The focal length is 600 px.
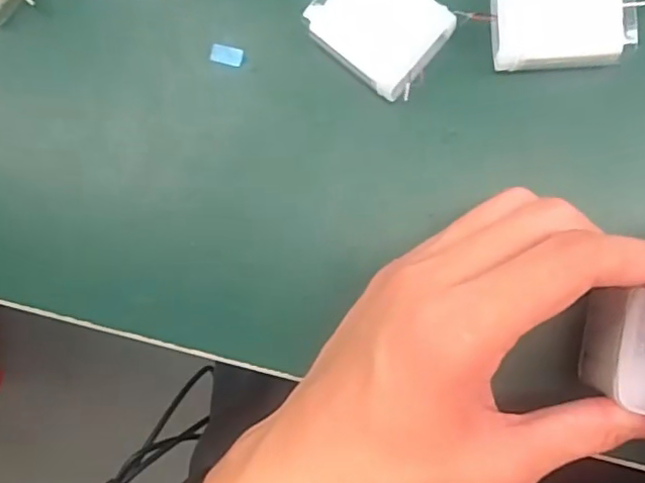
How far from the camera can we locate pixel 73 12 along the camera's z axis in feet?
0.944

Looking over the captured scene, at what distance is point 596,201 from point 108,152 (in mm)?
215

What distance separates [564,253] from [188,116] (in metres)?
0.174

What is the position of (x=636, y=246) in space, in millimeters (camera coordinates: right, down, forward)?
(94, 1, 183)

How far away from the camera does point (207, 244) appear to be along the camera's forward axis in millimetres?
271

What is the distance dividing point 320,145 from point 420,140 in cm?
4.3

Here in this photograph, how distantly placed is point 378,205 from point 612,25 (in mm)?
113

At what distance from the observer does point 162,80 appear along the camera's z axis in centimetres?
27.5

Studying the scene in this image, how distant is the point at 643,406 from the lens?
195 mm

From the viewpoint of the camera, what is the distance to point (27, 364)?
1092 millimetres

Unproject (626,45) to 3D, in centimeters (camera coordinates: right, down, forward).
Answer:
(11.6, -7.5, 23.1)

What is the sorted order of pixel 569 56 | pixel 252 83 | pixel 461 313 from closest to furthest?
pixel 461 313 < pixel 569 56 < pixel 252 83

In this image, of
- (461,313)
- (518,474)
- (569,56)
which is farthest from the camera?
(569,56)

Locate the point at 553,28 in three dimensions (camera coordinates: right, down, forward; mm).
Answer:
(89, -83, 235)

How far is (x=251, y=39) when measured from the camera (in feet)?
0.890

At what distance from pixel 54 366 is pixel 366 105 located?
104.0 centimetres

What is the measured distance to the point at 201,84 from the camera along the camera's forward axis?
0.893 ft

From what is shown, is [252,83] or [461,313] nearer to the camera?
[461,313]

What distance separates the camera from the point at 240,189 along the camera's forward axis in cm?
27.2

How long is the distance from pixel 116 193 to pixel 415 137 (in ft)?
0.456

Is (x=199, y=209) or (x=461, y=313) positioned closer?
(x=461, y=313)

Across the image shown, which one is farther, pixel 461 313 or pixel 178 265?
pixel 178 265

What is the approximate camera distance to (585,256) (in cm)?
17.7
